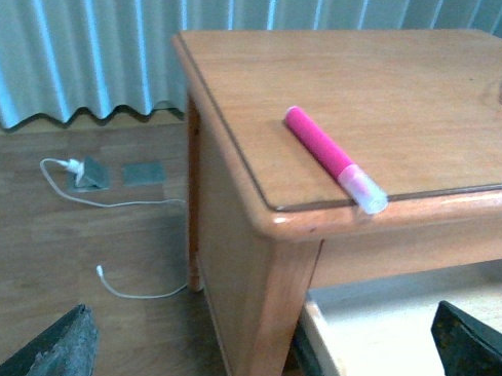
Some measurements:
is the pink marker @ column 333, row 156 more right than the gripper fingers Yep.
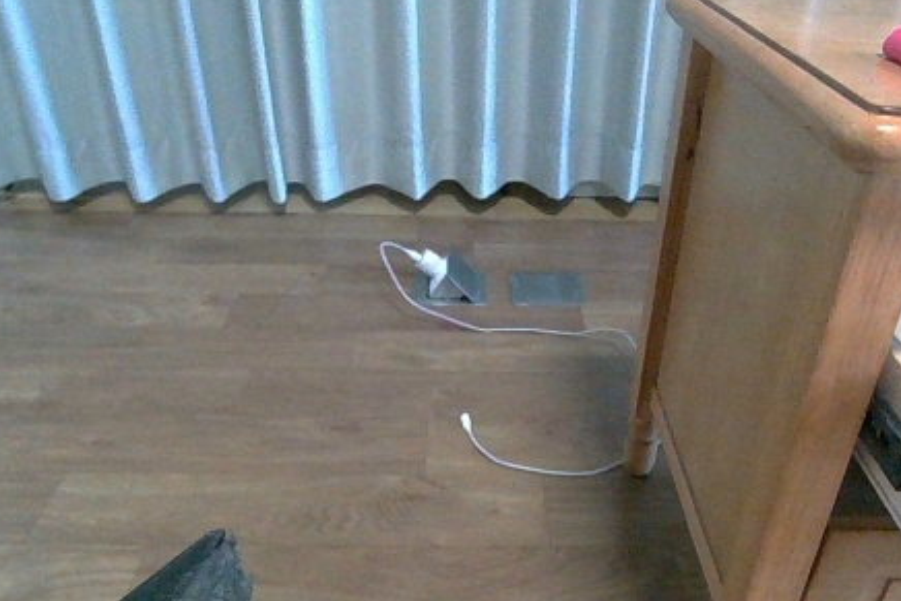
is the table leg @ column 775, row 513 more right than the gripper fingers Yep.
